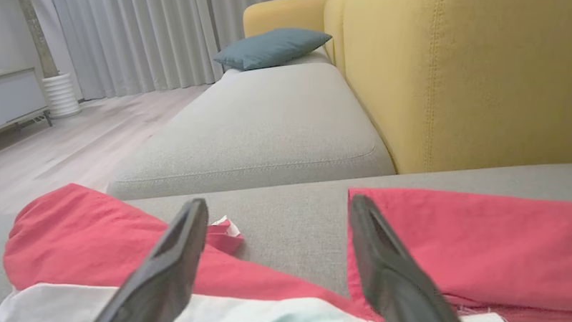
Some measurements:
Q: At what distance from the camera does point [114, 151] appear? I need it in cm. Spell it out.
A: One hundred ninety-nine centimetres.
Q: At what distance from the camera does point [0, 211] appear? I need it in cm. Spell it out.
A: One hundred forty-one centimetres.
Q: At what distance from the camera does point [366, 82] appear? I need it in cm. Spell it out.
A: Ninety-five centimetres.
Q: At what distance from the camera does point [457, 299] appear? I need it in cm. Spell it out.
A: Twenty centimetres.
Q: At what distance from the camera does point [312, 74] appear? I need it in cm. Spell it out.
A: One hundred thirty centimetres.
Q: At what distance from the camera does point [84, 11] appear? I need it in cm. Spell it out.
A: Three hundred sixty centimetres.
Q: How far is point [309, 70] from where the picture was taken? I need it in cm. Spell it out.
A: One hundred forty-one centimetres.
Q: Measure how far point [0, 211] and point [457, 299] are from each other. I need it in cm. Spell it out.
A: One hundred seventy-eight centimetres.
